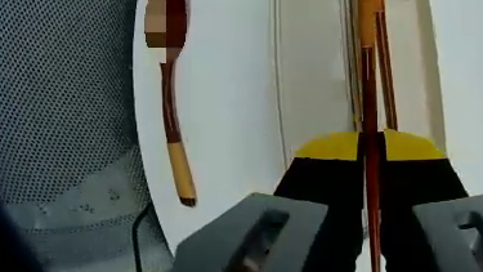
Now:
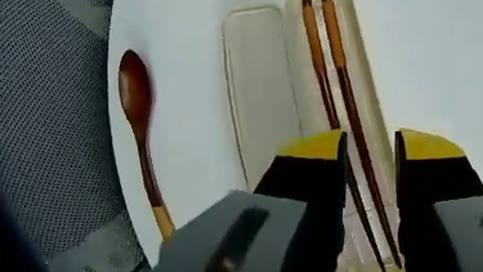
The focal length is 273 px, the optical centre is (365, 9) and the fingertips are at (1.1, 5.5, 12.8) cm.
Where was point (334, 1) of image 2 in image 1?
out of view
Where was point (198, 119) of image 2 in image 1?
[236, 49]
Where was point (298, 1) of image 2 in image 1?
out of view
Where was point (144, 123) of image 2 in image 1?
[175, 46]
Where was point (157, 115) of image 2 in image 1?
[189, 41]
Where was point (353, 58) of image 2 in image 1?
[412, 1]
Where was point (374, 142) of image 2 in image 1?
[423, 93]
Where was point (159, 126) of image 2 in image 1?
[188, 55]
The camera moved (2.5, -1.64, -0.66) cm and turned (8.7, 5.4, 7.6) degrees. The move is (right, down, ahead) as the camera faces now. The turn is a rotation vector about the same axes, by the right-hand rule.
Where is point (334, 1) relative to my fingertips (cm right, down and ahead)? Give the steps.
Same point in image 1: out of view, so can't triangulate
Depth ≈ 21.5 cm
Right of the camera = (x - centre x) · depth / focal length = (334 - 365) · 21.5 / 273 = -2.4 cm
Down from the camera = (y - centre y) · depth / focal length = (1 - 9) · 21.5 / 273 = -0.6 cm
From the fingertips = (right, down, depth) - fingertips = (-2.4, -0.6, 21.5) - (1.1, 5.5, 12.8) = (-3.5, -6.1, 8.7) cm
Between the fingers? no
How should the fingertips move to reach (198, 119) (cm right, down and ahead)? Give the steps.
Same point in image 1: (236, 49)
Lens distortion: too large to triangulate
Depth ≈ 17.0 cm
Right of the camera ≈ -12.9 cm
Down from the camera ≈ 8.5 cm
From the fingertips = (right, down, depth) - fingertips = (-12.9, 8.5, 17.0) - (1.1, 5.5, 12.8) = (-14.0, 3.0, 4.2) cm
Between the fingers? no
